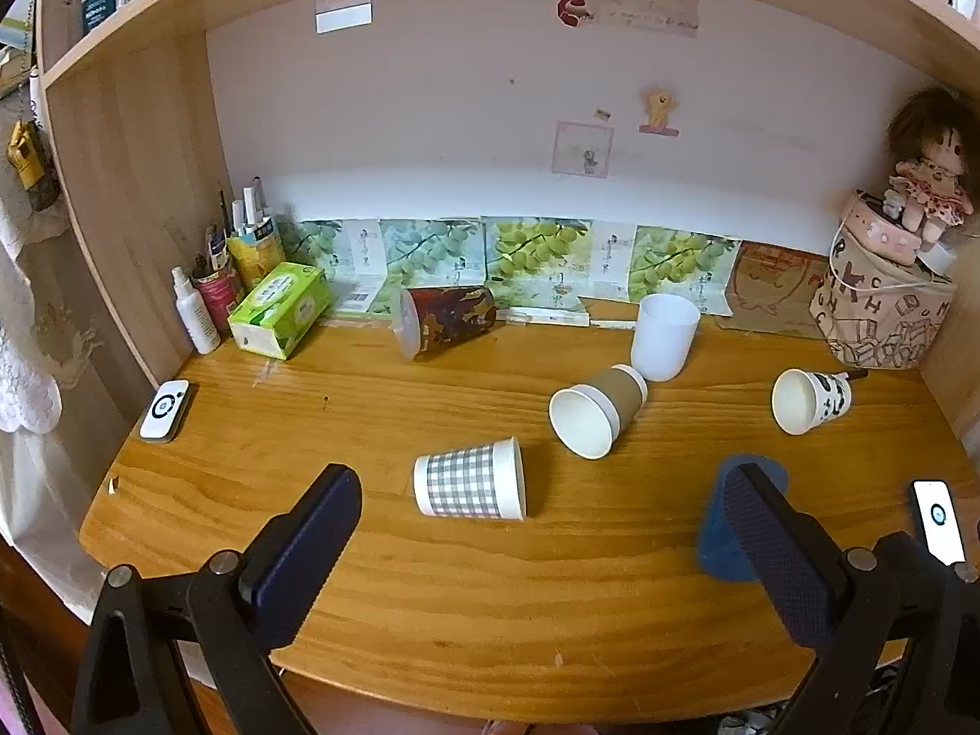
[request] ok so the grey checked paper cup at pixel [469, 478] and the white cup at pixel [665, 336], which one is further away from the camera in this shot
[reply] white cup
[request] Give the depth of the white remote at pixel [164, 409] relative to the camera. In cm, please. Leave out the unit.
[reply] 39.4
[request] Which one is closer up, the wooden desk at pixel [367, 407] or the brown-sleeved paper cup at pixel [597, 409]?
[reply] brown-sleeved paper cup
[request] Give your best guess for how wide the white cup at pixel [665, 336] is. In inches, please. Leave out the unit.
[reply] 2.5
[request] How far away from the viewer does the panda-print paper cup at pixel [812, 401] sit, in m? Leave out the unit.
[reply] 0.396
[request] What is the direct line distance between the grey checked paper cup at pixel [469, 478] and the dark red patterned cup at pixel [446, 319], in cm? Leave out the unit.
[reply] 21.2
